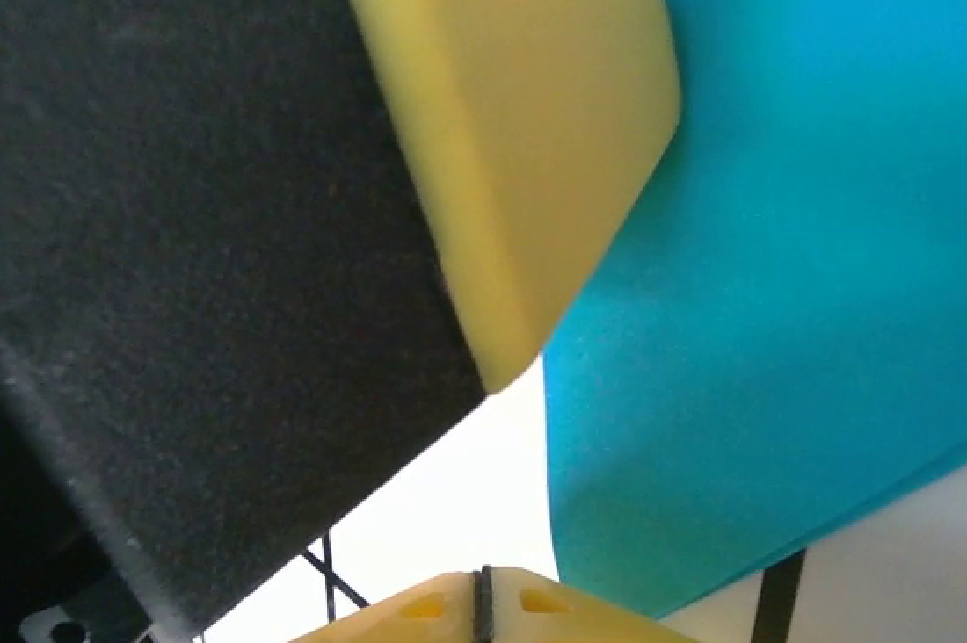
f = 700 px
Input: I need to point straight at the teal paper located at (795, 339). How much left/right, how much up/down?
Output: Right: 1.2 inches / up: 1.7 inches.
